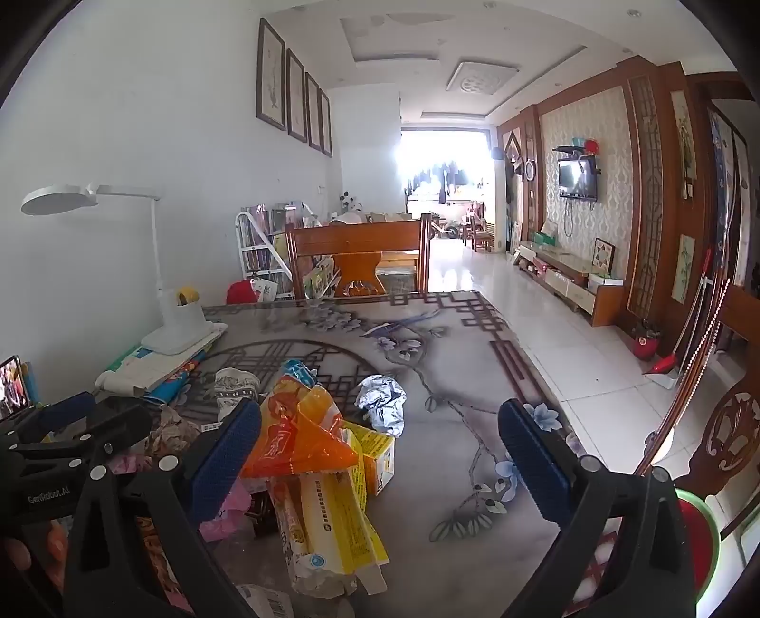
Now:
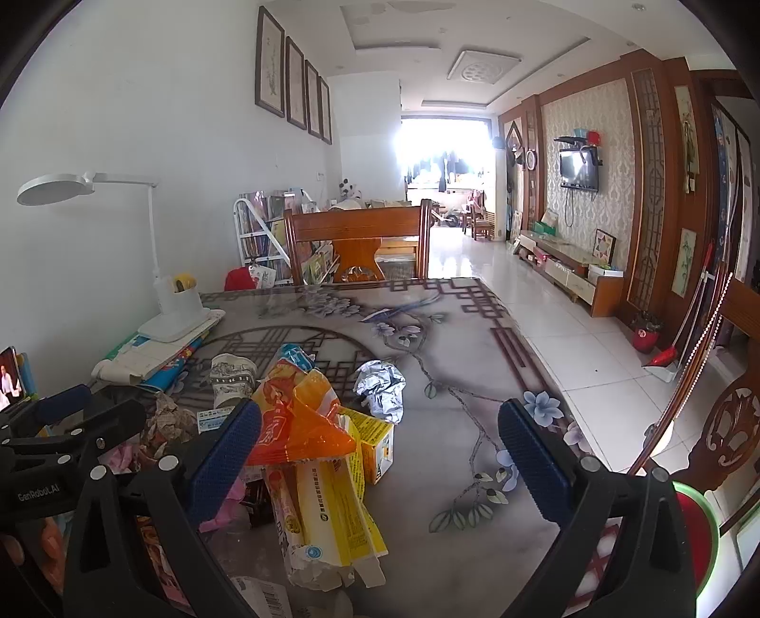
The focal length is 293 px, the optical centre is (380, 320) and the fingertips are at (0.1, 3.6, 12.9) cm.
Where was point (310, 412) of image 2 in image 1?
[314, 426]
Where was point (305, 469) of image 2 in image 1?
[308, 482]
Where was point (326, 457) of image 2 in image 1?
[329, 469]
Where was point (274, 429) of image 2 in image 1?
[279, 443]
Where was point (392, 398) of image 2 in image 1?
[393, 412]
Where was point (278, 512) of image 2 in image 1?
[283, 522]
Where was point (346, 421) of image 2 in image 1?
[348, 435]
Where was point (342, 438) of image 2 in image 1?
[344, 451]
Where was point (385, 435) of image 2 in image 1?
[387, 448]
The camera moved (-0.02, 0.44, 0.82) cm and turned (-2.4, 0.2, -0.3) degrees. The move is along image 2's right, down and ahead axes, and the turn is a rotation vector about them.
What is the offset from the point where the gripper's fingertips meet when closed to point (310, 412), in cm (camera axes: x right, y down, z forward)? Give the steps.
In image 1: (314, 426)
Lens distortion: small
With the camera's turn undone = (314, 426) rotated by (2.4, -0.2, 0.3) degrees = (313, 412)
Shift in x = 313 - 310 = 3 px, too small to triangulate
Depth ≈ 19.2 cm
Right of the camera ≈ -4.8 cm
Down from the camera ≈ 6.4 cm
From the fingertips = (right, down, depth) - fingertips = (-4.8, 6.4, 19.2) - (0.1, 3.6, 12.9) = (-4.9, 2.8, 6.3) cm
If I closed now, would that point be between the fingertips? no
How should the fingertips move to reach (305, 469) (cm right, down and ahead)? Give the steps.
In image 1: (308, 482)
Lens distortion: too large to triangulate
Depth ≈ 19.3 cm
Right of the camera ≈ -5.6 cm
Down from the camera ≈ 11.1 cm
From the fingertips = (right, down, depth) - fingertips = (-5.6, 11.1, 19.3) - (0.1, 3.6, 12.9) = (-5.7, 7.5, 6.4) cm
If I closed now, would that point be between the fingertips? no
